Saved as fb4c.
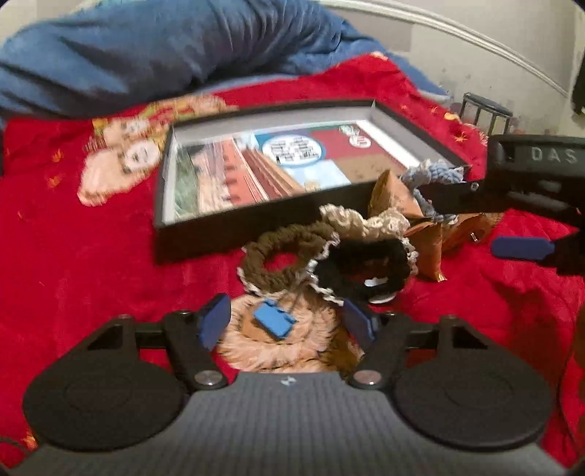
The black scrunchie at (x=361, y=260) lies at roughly 7.2in from the camera.
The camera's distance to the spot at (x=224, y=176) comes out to 11.3in.
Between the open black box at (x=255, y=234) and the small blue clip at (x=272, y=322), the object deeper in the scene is the open black box.
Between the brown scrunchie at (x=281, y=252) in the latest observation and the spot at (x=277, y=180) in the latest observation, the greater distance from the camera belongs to the spot at (x=277, y=180) in the latest observation.
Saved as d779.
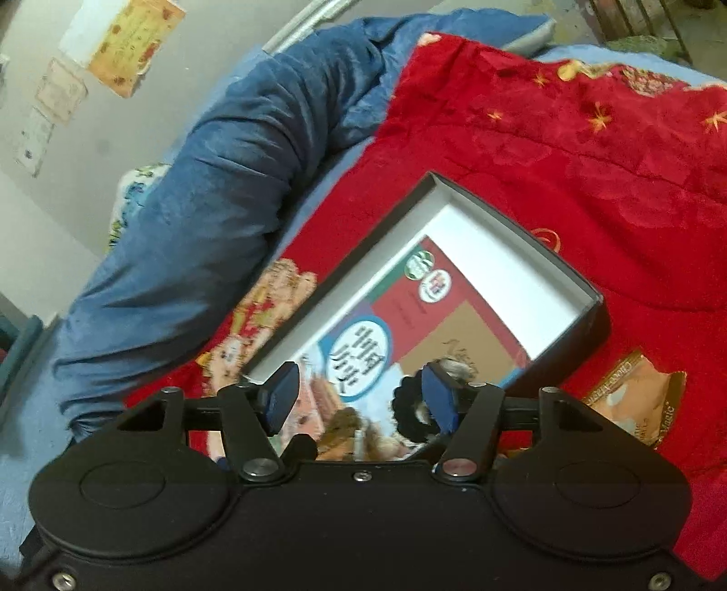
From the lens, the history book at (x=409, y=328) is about 10.8in away.
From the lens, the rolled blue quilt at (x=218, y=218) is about 23.0in away.
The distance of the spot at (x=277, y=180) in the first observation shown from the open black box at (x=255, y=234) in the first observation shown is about 3.4in.
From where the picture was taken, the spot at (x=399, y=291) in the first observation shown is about 7.4in away.
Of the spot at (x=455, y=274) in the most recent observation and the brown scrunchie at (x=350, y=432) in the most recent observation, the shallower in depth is the brown scrunchie at (x=350, y=432) in the most recent observation.
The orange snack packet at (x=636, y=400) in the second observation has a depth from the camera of 4.0in.
